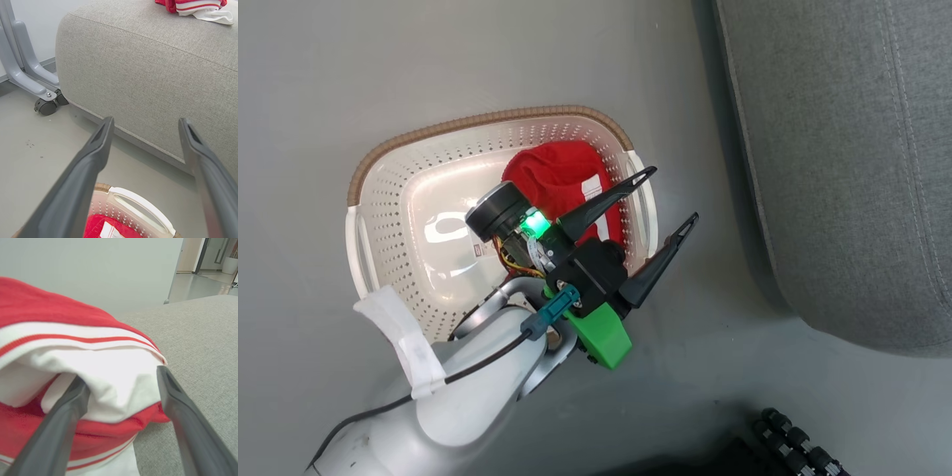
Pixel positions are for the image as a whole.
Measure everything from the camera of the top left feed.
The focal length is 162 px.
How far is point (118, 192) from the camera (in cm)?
24.2
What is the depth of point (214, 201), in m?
0.062
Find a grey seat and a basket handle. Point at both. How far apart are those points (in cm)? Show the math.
Grey seat: pixel (187, 76), depth ≈ 26.0 cm
Basket handle: pixel (141, 205), depth ≈ 23.0 cm
Difference in the image plane ≈ 20.5 cm
Depth difference = 26.0 − 23.0 = 3.0 cm
Total distance = √(difference in the image plane² + depth difference²) = √(20.5² + 3.0²) = 20.7 cm
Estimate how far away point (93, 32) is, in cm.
30.8
